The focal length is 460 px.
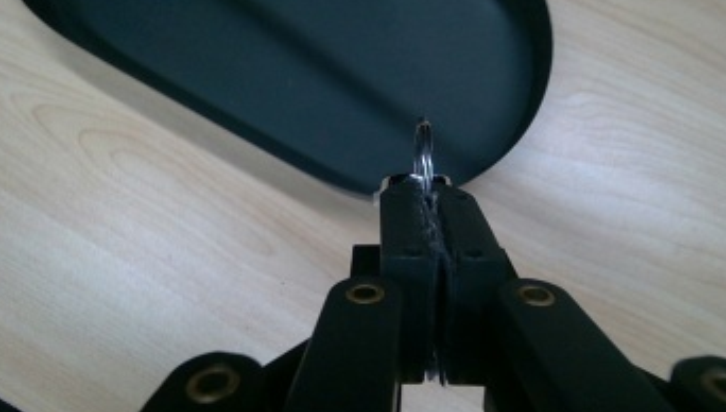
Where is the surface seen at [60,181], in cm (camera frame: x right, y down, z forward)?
(-16.4, -1.3, 25.8)

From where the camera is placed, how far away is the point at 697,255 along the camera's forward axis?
0.234 m

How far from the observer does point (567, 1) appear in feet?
0.822

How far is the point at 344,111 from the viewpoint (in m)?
0.249

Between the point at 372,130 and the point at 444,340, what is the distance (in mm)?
177

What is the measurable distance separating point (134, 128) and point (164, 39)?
52 mm

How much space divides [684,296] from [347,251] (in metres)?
0.179

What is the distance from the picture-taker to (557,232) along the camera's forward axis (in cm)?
24.0

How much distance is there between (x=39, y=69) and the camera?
0.866ft

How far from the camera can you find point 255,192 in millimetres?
251

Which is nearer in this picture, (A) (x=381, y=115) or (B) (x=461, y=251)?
(B) (x=461, y=251)

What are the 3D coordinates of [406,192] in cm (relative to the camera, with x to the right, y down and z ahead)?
(1.1, -0.4, 11.9)

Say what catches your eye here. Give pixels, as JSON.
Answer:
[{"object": "thin metal ring", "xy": [423, 151]}]

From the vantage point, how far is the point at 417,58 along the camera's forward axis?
25.0cm

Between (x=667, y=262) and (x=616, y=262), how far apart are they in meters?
0.027

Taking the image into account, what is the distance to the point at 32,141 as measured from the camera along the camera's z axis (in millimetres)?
261

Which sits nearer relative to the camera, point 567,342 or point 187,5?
point 567,342
